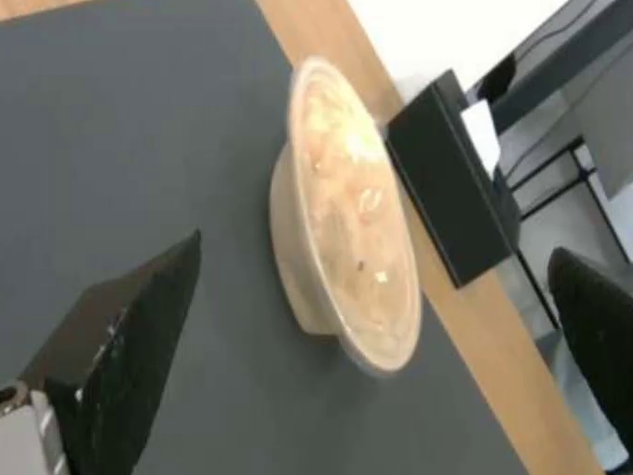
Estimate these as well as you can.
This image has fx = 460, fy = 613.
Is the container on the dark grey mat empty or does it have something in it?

It has something in it

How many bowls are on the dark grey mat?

There is one bowl on the mat.

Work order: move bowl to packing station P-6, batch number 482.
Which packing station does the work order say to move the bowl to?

P-6

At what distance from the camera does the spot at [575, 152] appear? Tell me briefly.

The camera depth at the spot at [575, 152] is 254.2 centimetres.

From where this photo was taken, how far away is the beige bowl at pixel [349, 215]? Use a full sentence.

The beige bowl at pixel [349, 215] lies at roughly 41.2 centimetres from the camera.

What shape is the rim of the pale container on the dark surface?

Round, looks oval here

